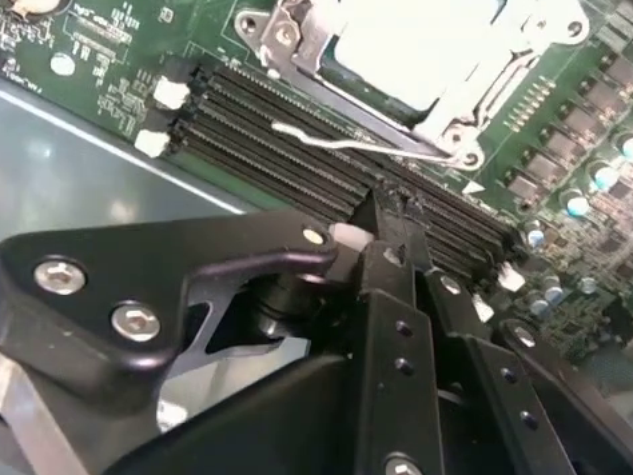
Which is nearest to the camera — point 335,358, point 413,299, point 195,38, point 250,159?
point 335,358

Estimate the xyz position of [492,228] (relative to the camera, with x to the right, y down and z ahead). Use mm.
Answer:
(72, -4, 213)

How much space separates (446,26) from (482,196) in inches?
2.76

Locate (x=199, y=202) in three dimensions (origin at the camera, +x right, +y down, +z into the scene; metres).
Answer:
(-0.045, -0.014, 0.208)

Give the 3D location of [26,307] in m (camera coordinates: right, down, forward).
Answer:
(-0.035, 0.009, 0.066)

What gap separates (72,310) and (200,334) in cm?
3.0

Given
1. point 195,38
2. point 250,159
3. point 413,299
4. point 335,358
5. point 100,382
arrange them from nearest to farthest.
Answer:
point 100,382, point 335,358, point 413,299, point 195,38, point 250,159

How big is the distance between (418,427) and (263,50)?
0.14 m

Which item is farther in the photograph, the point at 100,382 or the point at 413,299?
the point at 413,299

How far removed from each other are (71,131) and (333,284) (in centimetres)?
13.9

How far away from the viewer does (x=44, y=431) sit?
0.221 feet

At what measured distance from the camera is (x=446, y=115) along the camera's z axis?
18.5cm

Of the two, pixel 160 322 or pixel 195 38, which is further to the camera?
pixel 195 38

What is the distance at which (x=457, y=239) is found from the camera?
8.58 inches

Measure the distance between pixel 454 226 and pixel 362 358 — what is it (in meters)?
0.14

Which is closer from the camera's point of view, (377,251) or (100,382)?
(100,382)

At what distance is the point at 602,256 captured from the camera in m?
0.22

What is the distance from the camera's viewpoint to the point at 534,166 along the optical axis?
19.3 centimetres

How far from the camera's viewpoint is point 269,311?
107mm

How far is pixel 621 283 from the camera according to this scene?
0.23 meters

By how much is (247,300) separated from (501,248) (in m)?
0.14

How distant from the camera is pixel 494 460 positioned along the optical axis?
75 millimetres

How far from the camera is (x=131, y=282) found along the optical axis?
0.08 metres
